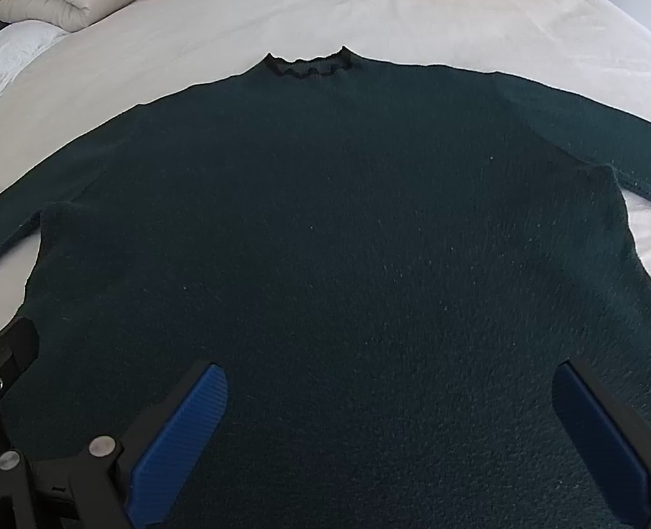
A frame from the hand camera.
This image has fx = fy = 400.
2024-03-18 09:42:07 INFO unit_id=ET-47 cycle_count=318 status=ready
> I need to know: is the point at 181,106 over 20 centimetres from the camera? (Y/N)
Y
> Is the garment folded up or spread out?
It is spread out flat with its sleeves out to the sides.
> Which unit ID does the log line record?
The unit ID recorded is ET-47.
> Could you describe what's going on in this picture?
A dark green long-sleeved top is laid out on a pale, cream-coloured sheet. Two gripper fingers with blue pads reach in from the bottom of the view, and some pale bedding is visible in the top left corner.
> Roughly how far is the point at 515,90 from the dark green sweater at 336,263 in the actual scene? Tell me briefly.
roughly 28.3 centimetres
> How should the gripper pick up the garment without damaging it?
Pinch the fabric gently and lift slowly.
> In this image, which is closer: the bed at 452,18 or the dark green sweater at 336,263? Tell me briefly.
The dark green sweater, I think.
